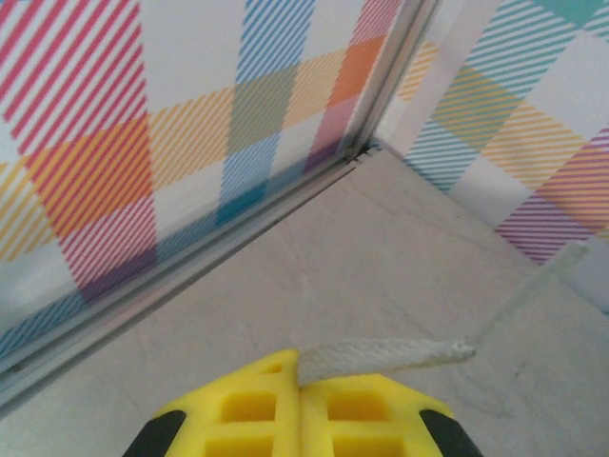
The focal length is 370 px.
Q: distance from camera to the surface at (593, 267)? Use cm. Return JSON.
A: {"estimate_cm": 48.9}
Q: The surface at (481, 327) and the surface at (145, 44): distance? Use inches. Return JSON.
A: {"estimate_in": 17.2}
